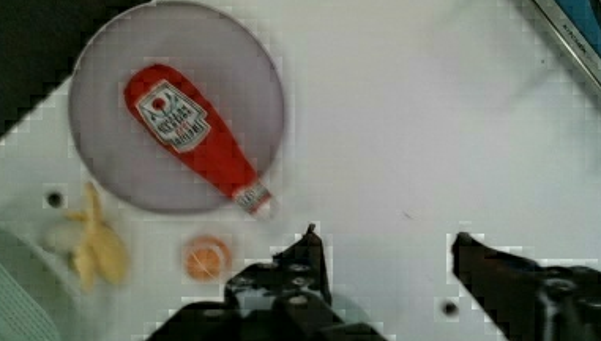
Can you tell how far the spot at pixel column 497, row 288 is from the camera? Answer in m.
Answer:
The depth is 0.146 m.
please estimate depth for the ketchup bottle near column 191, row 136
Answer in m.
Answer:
I'd say 0.543 m.
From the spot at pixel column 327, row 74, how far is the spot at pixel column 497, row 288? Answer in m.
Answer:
Roughly 0.452 m in a straight line.
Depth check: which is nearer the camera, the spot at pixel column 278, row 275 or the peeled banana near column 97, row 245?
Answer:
The spot at pixel column 278, row 275 is closer to the camera.
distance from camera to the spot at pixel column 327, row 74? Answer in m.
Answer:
About 0.573 m.
